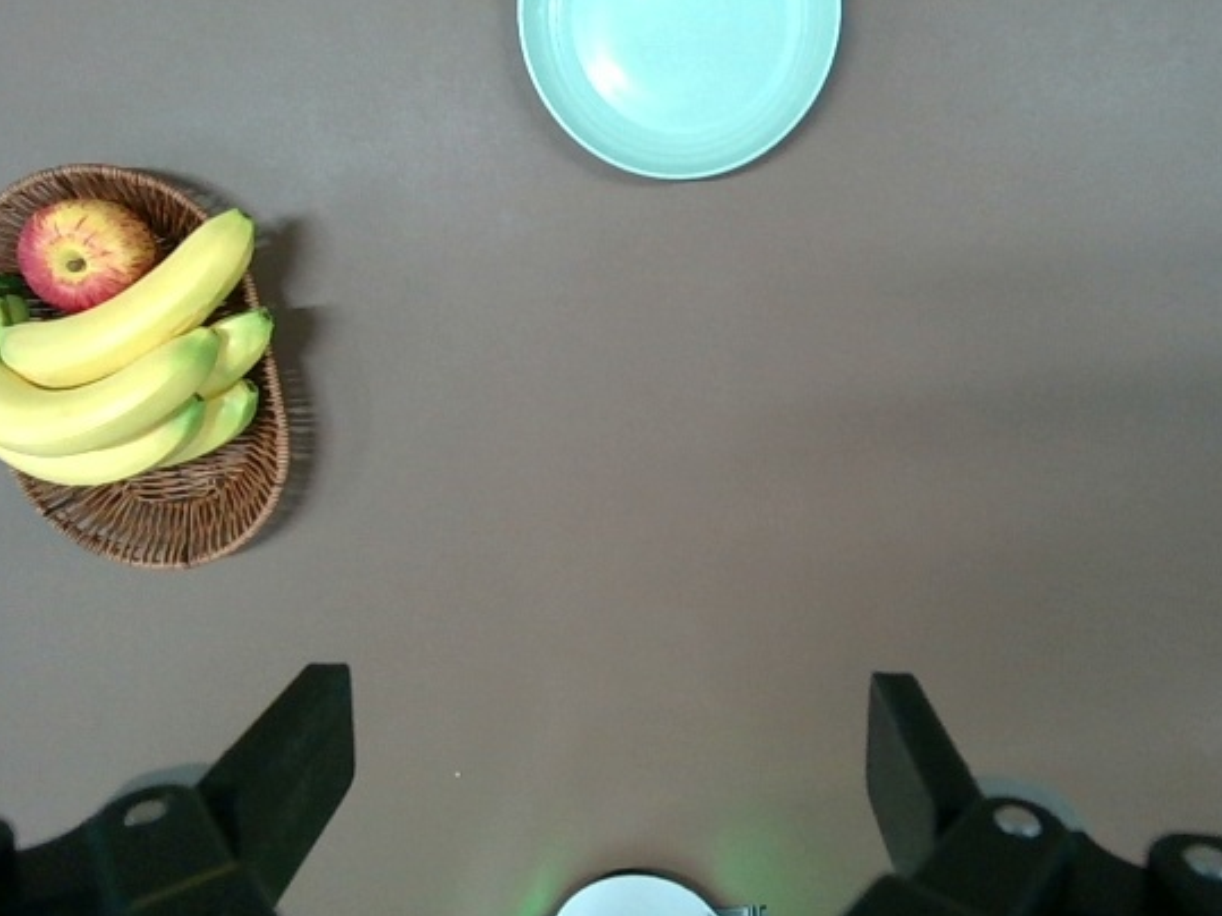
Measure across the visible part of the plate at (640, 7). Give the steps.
Physical size ≈ 19.7 cm
Edge pixels: (518, 7), (839, 7)
Size in the image = 839 - 518 = 321 px
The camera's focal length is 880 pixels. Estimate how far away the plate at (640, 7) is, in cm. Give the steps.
Depth = focal length * physical size / size in the image = 880 * 19.7 / 321 = 54.0 cm
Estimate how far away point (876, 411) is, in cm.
61.8
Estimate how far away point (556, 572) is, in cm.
65.0
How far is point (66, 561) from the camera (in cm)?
65.4
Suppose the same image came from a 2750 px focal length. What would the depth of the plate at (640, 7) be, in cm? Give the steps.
Depth = focal length * physical size / size in the image = 2750 * 19.7 / 321 = 168.8 cm
